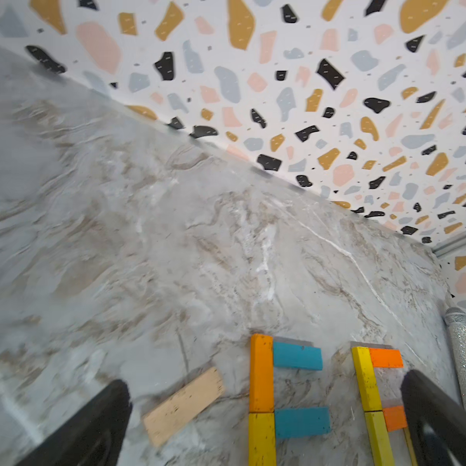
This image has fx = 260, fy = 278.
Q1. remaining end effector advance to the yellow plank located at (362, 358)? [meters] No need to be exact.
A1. 0.25

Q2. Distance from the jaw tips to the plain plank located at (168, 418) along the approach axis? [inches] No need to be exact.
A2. 4

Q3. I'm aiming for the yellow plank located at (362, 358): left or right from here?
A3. right

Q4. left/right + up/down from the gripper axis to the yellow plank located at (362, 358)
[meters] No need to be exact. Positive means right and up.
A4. [0.18, -0.28]

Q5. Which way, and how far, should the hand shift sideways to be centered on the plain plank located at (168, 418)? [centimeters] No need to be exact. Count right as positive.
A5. -9

